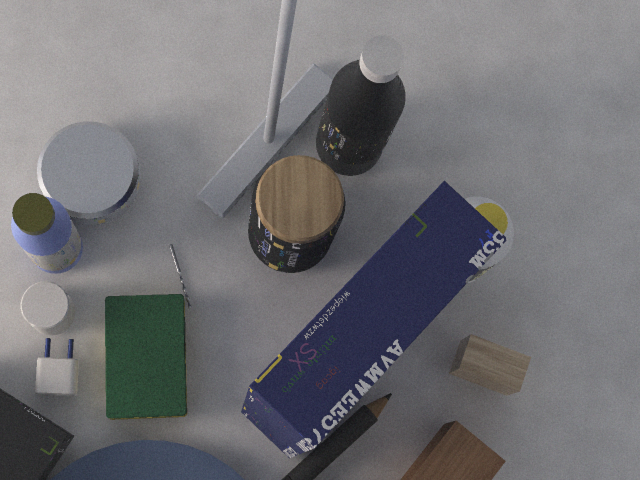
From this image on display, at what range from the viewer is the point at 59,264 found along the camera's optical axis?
40.71 inches

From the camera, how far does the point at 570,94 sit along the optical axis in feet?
3.739

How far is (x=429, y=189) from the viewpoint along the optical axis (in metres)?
1.112

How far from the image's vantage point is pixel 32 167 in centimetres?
108.6

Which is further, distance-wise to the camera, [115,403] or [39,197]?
[115,403]

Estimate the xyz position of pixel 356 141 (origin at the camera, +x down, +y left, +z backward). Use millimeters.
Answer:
(-79, -29, -1000)

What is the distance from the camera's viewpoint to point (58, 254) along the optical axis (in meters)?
0.999

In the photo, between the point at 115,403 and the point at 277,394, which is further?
the point at 115,403

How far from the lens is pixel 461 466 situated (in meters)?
1.010

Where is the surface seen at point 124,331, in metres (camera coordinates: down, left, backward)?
(0.076, 0.162, -1.040)

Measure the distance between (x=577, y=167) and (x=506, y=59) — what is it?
118 mm

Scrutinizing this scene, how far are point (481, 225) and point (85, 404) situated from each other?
0.410m

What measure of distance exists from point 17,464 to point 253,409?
21.2cm

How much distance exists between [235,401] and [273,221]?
18.8 centimetres

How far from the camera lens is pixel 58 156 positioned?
3.460 ft

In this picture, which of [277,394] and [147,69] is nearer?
[277,394]

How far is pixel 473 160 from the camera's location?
1120 mm

